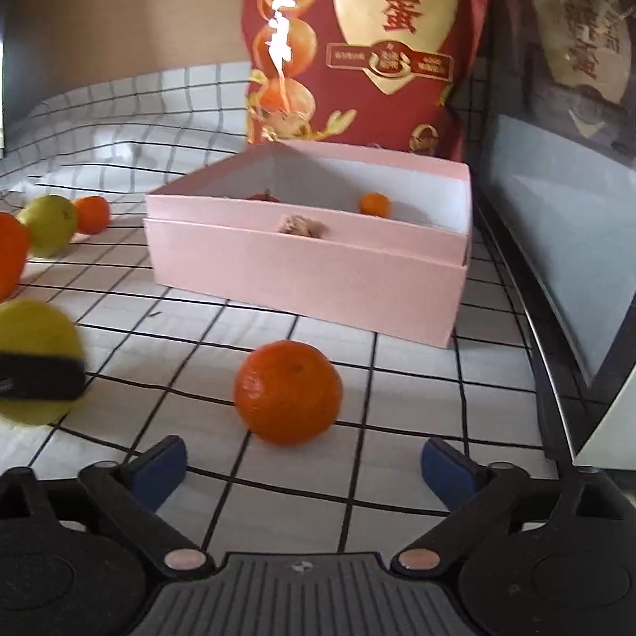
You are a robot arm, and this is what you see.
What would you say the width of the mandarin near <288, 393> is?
approximately 4.3 centimetres
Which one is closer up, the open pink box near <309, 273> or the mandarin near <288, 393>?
the mandarin
